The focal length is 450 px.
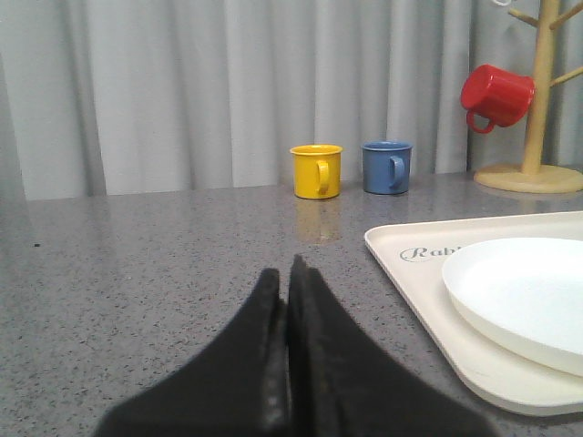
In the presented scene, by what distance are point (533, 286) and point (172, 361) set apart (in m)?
0.272

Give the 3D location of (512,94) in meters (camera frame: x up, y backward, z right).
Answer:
(0.144, -0.621, 0.304)

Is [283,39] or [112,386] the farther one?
[283,39]

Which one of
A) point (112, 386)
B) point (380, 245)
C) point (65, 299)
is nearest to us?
point (112, 386)

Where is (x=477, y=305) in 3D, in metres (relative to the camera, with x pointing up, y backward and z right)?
(-0.077, -0.324, 0.134)

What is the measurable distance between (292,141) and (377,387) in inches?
26.93

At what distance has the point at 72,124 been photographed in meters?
0.675

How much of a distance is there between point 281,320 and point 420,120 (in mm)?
706

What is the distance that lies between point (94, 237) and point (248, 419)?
20.40 inches

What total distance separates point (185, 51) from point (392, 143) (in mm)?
344

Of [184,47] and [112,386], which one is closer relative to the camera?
[112,386]

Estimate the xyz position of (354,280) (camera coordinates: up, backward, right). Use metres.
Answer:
(-0.071, -0.382, 0.053)

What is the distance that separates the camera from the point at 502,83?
2.034ft

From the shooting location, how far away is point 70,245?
0.498 meters

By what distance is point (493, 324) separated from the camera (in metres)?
0.274

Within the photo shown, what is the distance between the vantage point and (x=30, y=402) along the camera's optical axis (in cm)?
25.4

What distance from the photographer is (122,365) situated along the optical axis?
28.3 centimetres

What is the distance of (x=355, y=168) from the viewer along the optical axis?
753 mm

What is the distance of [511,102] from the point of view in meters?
0.624

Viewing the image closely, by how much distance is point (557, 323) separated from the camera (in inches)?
11.72

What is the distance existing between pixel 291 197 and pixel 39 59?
40.9cm

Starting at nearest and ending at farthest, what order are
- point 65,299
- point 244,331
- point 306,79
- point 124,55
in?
point 244,331 < point 65,299 < point 124,55 < point 306,79

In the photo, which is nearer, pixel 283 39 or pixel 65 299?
pixel 65 299
